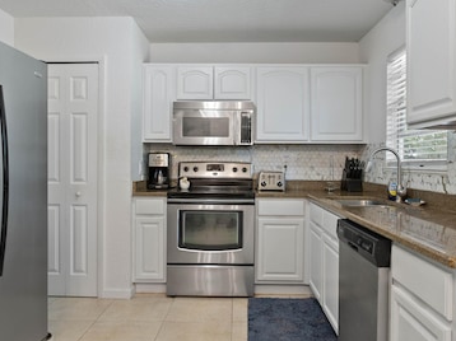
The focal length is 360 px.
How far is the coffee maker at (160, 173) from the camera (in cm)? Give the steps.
Edge pixels: (158, 152), (158, 189)
Real size ≈ 36.0 cm
Apparent size = 189 − 152 = 37 px
Depth = focal length × real size ÷ apparent size = 360 × 36.0 ÷ 37 = 350.3 cm
